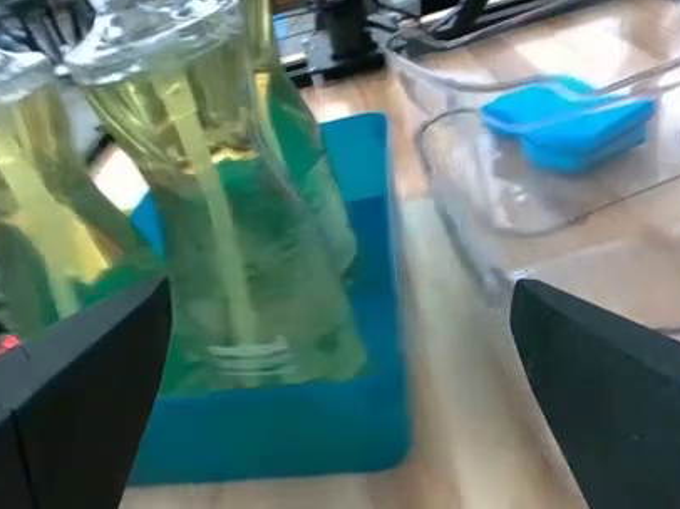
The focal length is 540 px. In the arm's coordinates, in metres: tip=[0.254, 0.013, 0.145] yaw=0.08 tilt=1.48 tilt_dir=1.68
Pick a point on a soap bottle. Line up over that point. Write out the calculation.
Soap bottle: pixel (159, 62)
Where the gripper would land: below the picture
Gap right in the picture ~ -0.042 m
Gap up in the picture ~ 0.080 m
Picture right, in the arm's axes = (cos(yaw), sin(yaw)) = (cos(0.08), sin(0.08)) = (0.997, 0.080)
Picture up, in the arm's axes = (-sin(yaw), cos(yaw)) = (-0.080, 0.997)
Move = gap right * picture right + gap up * picture up = -0.042 * (0.997, 0.080) + 0.080 * (-0.080, 0.997) = (-0.048, 0.076) m
Goal = tip + move = (0.254, 0.013) + (-0.048, 0.076) = (0.206, 0.089) m
Length of the move = sqrt((-0.048)**2 + 0.076**2) = 0.090 m
Lined up to begin with (within 0.02 m)? 0.090 >= 0.02, so no
